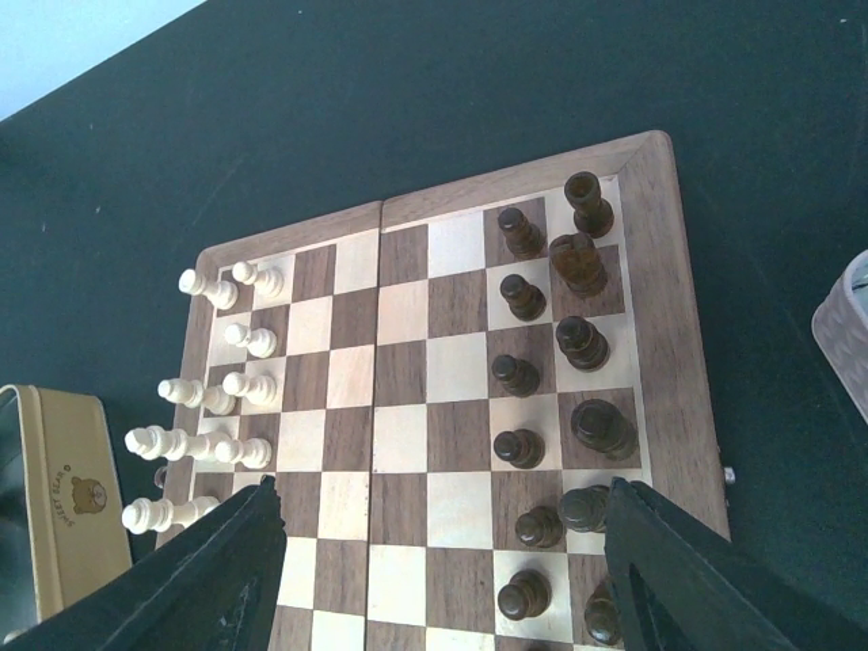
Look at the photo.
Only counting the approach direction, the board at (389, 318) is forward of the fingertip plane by 0.17 m.
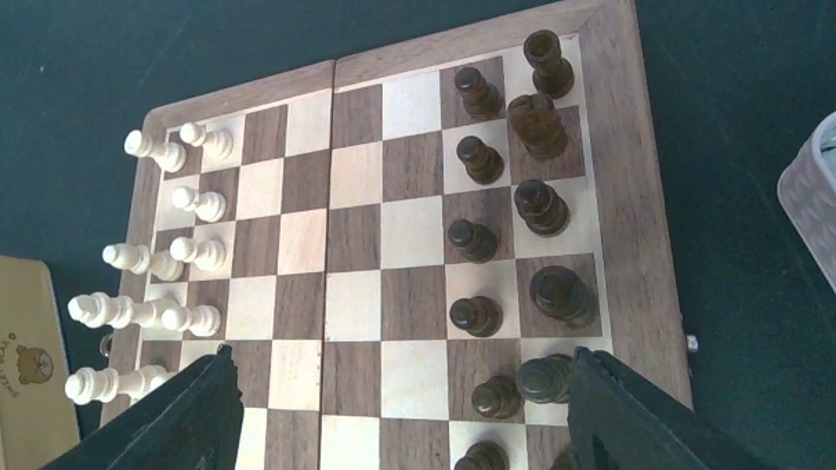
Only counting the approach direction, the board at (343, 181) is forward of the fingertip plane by 0.16 m.
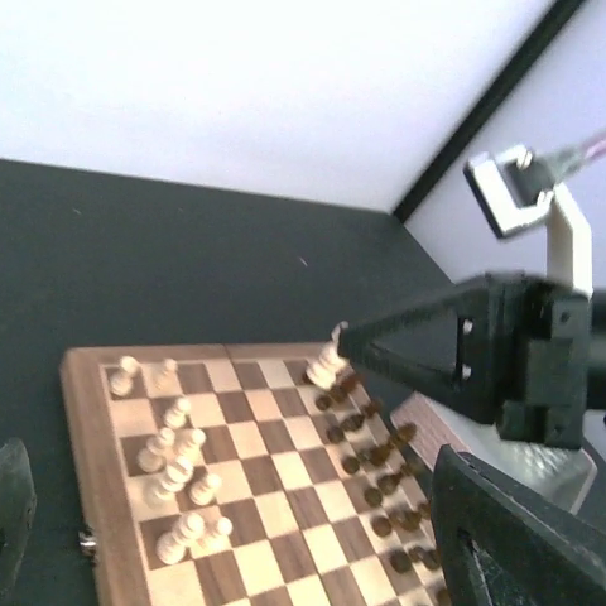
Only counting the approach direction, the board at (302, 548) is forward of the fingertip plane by 0.17 m.
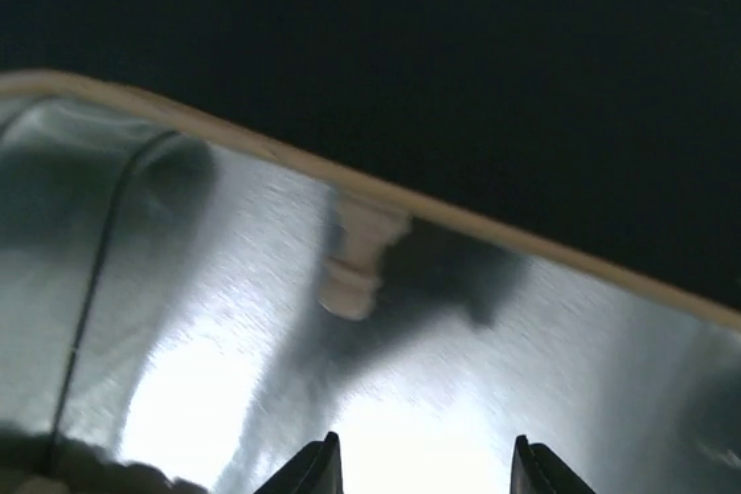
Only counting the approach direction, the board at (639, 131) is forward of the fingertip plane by 0.05 m.
